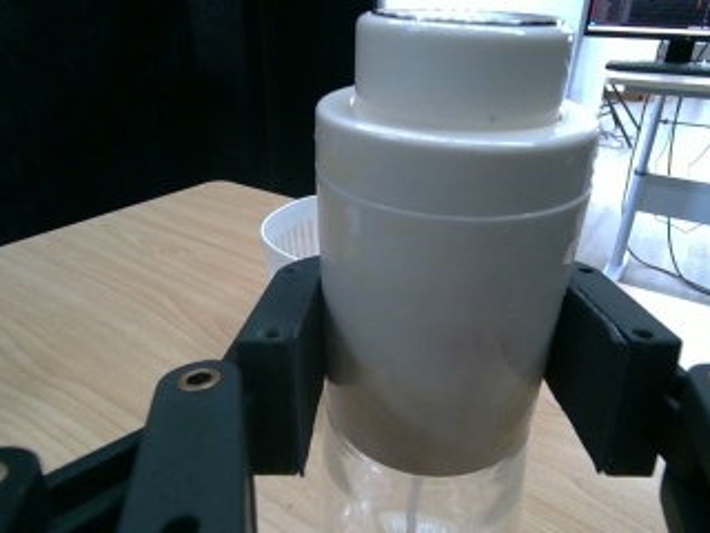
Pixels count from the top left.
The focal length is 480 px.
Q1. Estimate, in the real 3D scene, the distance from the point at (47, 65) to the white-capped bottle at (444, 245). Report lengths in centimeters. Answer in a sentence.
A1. The Euclidean distance from the point at (47, 65) to the white-capped bottle at (444, 245) measures 139.2 cm.

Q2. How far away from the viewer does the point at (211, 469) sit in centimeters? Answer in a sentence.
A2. The camera sees the point at (211, 469) at a depth of 5.1 cm.

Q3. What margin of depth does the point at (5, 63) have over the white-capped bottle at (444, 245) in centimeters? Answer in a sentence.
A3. The distance from the camera to the point at (5, 63) exceeds that to the white-capped bottle at (444, 245) by 103.4 cm.

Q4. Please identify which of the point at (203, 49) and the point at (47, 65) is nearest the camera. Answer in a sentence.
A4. Of the point at (203, 49) and the point at (47, 65), the shallower in depth is the point at (47, 65).

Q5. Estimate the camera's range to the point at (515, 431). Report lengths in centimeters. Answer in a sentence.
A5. The distance from the camera to the point at (515, 431) is 8.3 cm.

